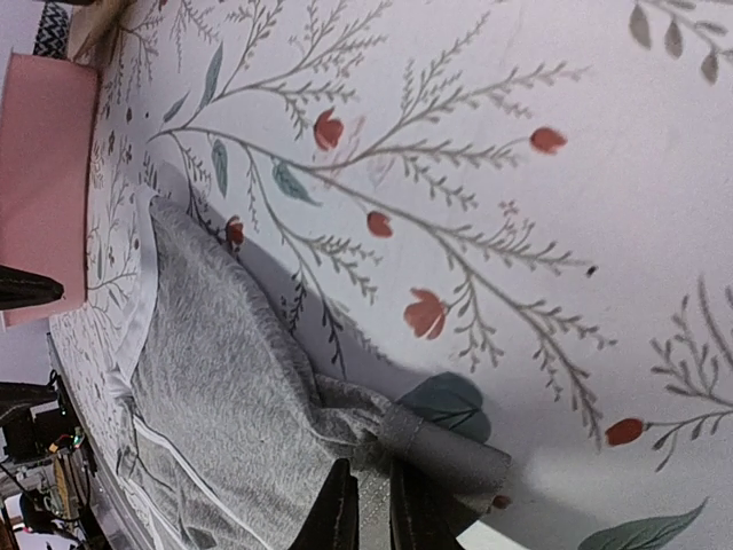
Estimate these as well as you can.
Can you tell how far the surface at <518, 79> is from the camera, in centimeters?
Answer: 7.0cm.
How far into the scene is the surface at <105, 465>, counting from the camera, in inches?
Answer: 15.4in.
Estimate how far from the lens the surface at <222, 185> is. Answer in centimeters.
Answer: 13.4cm.
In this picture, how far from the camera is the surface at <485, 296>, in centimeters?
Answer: 8.1cm.
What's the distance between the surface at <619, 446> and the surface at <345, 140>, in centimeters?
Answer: 9.8cm.
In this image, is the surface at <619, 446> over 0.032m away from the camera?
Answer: Yes.
